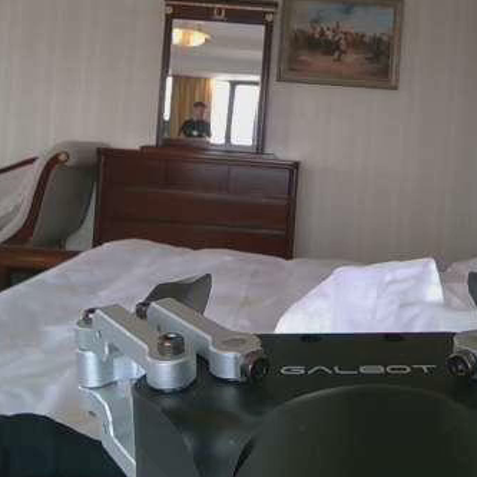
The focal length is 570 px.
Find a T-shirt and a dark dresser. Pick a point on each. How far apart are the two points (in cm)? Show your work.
T-shirt: pixel (195, 126), depth ≈ 362.2 cm
Dark dresser: pixel (175, 196), depth ≈ 319.3 cm
Difference in the image plane ≈ 41.8 cm
Depth difference = 362.2 − 319.3 = 42.9 cm
Distance = √(difference in the image plane² + depth difference²) = √(41.8² + 42.9²) = 59.9 cm
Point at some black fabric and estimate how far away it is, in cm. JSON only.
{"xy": [10, 451], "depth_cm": 49.6}
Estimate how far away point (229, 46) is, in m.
3.615
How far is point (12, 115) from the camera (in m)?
3.605
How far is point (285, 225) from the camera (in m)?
3.222
